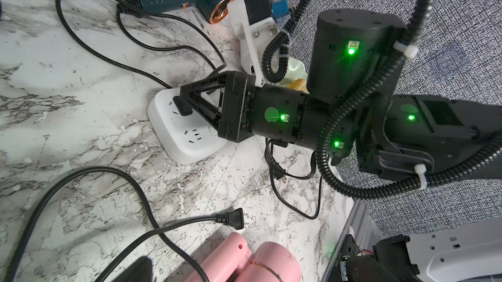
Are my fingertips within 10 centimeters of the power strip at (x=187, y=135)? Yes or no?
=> No.
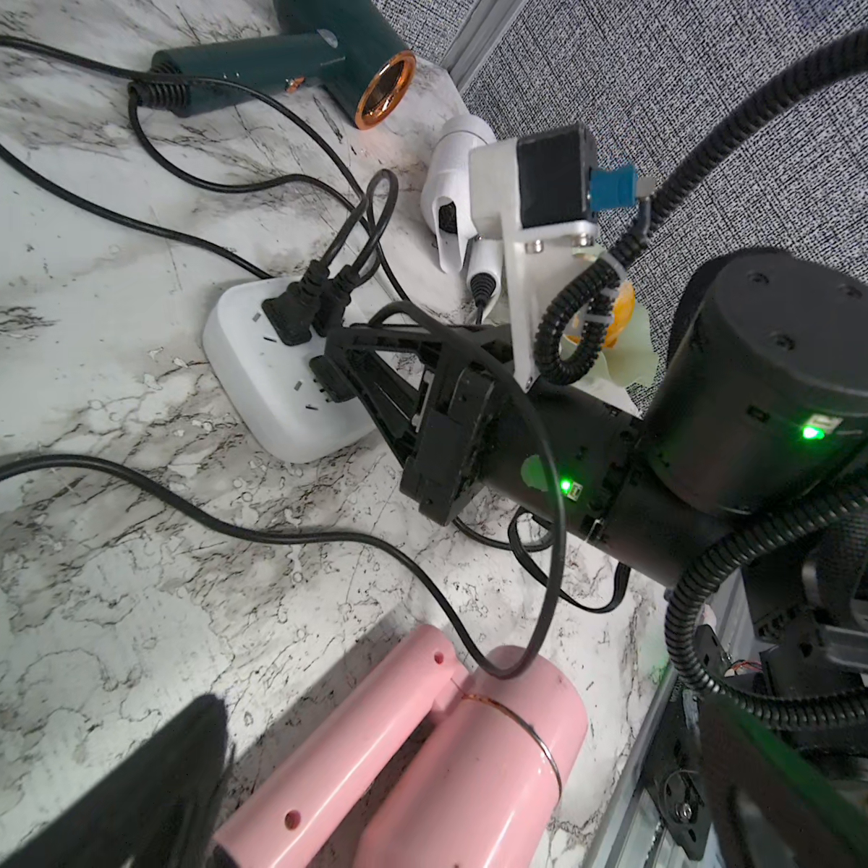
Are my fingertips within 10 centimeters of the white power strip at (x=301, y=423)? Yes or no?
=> No.
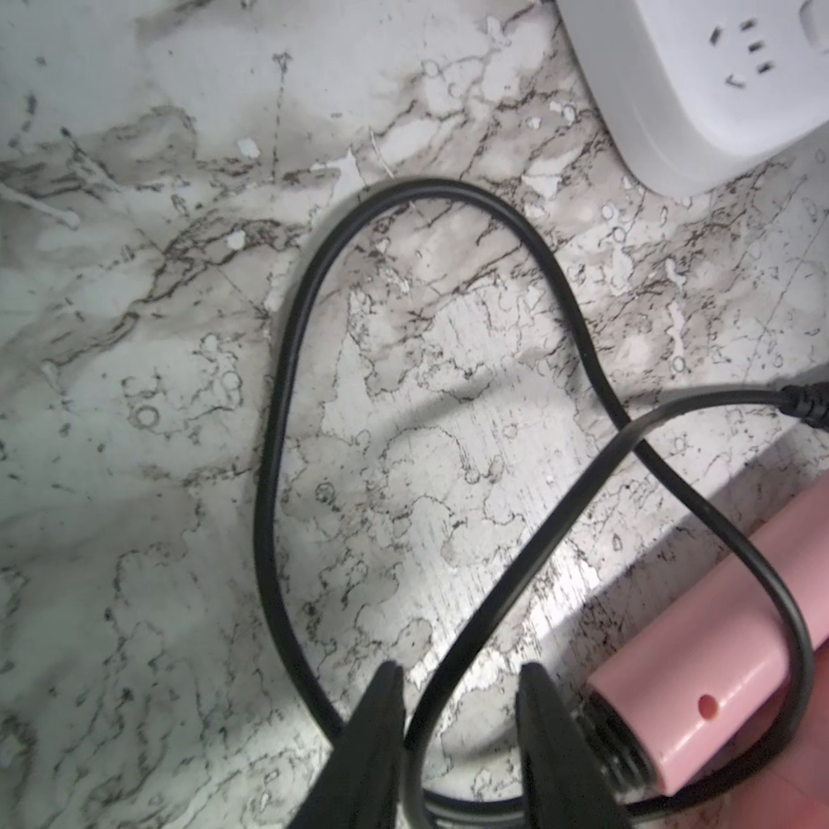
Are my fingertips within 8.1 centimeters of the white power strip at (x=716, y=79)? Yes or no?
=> No.
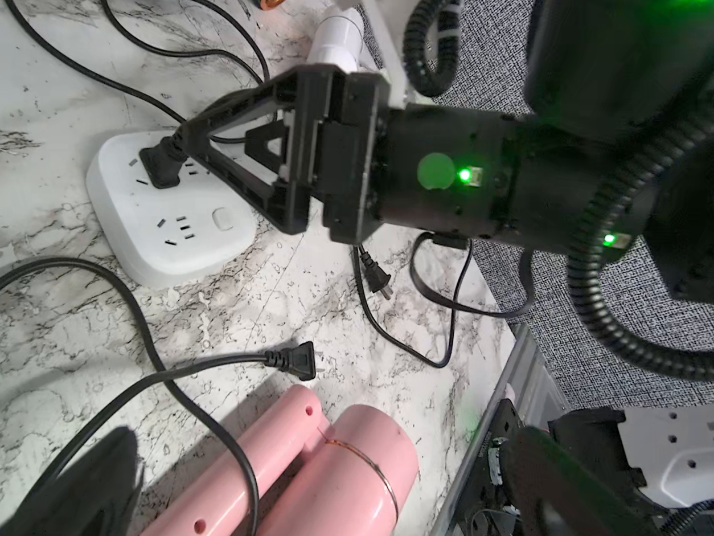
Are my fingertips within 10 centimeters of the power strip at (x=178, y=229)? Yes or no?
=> No.
